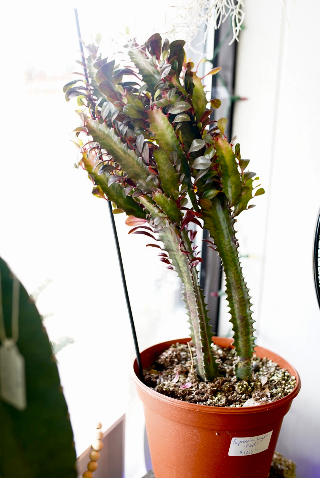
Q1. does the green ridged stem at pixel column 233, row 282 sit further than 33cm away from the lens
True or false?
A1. true

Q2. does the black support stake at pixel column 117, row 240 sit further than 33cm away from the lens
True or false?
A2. true

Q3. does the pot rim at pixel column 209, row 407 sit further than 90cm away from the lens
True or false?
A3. false

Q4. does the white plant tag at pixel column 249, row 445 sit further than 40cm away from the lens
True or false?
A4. true

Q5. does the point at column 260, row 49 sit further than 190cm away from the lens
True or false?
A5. false

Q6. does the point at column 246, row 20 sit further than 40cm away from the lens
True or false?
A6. true

